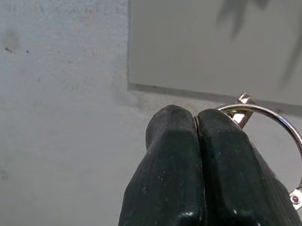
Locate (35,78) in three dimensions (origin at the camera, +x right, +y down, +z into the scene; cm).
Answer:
(-13.3, -3.9, 35.4)

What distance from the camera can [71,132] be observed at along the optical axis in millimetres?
365

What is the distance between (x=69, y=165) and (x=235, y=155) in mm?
348

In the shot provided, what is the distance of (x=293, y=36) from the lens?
23.6cm

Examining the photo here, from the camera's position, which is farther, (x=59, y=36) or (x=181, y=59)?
(x=59, y=36)

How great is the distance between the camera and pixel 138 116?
0.324m

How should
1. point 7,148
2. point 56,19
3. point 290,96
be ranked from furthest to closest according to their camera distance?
point 7,148
point 56,19
point 290,96

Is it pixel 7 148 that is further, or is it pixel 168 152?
pixel 7 148

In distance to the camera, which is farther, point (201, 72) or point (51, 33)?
point (51, 33)

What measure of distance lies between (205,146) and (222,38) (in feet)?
0.662

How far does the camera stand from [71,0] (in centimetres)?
29.8

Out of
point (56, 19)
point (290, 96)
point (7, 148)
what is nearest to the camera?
point (290, 96)

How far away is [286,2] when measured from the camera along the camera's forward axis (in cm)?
22.8

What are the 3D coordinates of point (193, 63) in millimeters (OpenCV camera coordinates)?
(38, -45, 276)

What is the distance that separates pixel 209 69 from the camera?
273mm

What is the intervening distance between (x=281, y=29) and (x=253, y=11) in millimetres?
27

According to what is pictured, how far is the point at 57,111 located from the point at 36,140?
59 mm

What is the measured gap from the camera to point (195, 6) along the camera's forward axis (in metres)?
0.255

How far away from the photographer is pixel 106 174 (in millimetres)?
371

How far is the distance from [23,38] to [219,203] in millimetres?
331

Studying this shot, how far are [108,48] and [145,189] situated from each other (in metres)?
0.259

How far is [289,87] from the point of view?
0.253 m

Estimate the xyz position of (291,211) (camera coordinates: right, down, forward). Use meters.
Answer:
(0.029, 0.020, 0.062)
